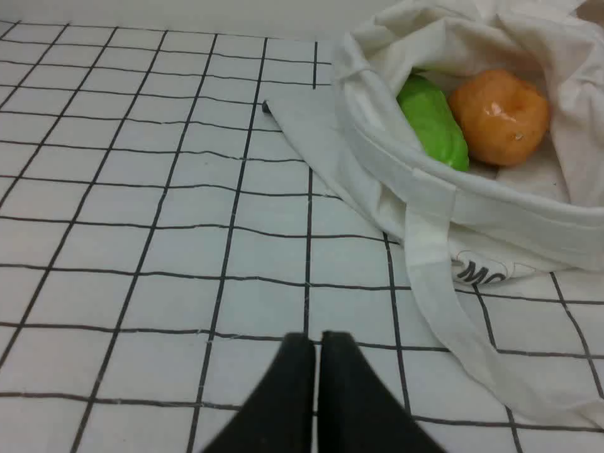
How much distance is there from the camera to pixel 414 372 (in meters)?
0.28

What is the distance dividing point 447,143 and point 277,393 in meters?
0.29

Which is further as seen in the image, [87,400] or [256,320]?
[256,320]

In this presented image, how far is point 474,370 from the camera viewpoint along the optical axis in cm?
27.9

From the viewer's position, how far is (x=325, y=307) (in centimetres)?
31.1

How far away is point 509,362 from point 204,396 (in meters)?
0.15

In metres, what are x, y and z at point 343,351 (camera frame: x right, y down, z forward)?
(0.008, 0.023, 0.104)

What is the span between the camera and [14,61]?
1.603 ft

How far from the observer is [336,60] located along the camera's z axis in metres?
0.33

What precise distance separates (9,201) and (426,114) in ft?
0.88

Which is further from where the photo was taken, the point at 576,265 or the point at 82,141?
the point at 82,141

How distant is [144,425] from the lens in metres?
0.26

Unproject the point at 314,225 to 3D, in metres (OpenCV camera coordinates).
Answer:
(0.008, -0.001, 0.359)

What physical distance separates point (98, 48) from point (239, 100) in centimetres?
15.1

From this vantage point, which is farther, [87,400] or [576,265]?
[576,265]

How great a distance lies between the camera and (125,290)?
311mm

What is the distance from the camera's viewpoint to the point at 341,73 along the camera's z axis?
32.4cm

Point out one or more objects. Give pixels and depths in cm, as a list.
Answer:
- bag [506, 214]: 29.3 cm
